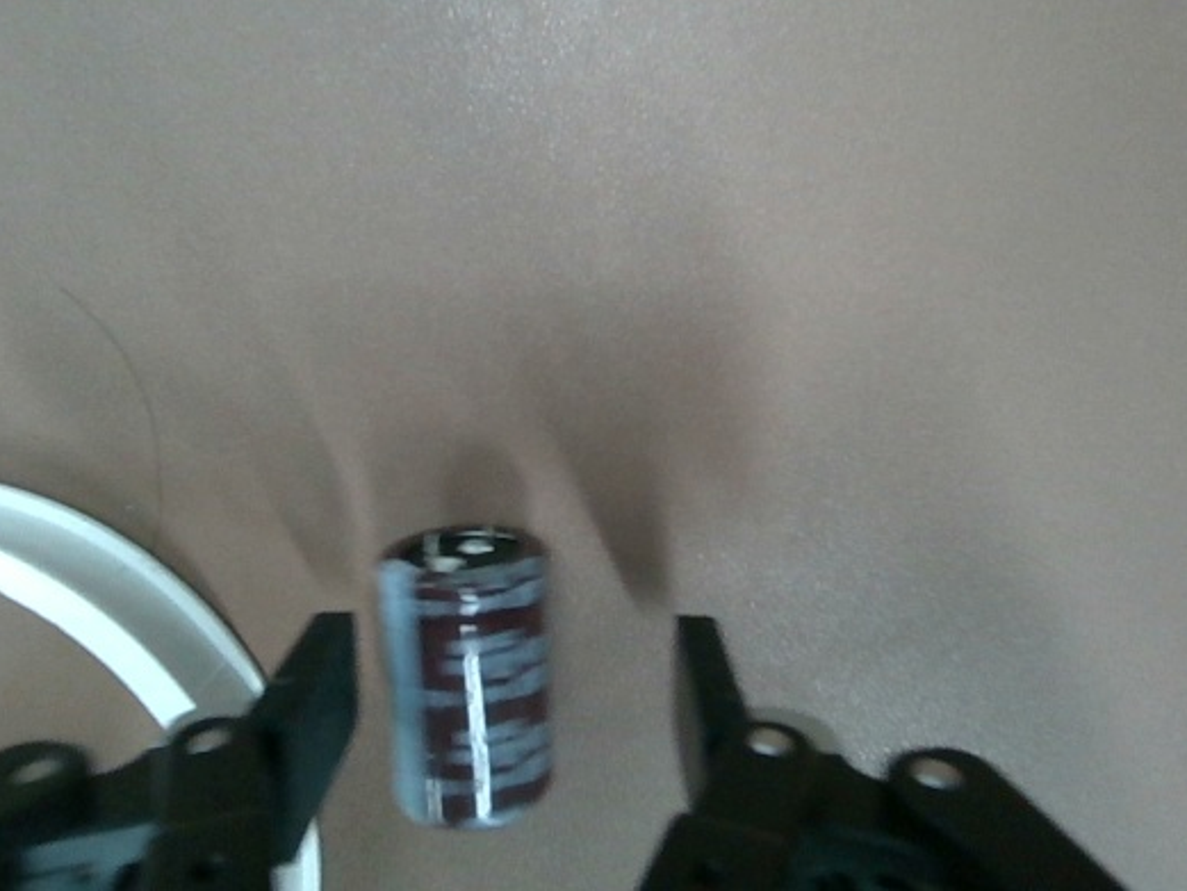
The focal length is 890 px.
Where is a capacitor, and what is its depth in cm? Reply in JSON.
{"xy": [461, 589], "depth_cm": 15.1}
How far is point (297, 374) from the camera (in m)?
0.17
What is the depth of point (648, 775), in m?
0.18
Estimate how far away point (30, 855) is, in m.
0.10
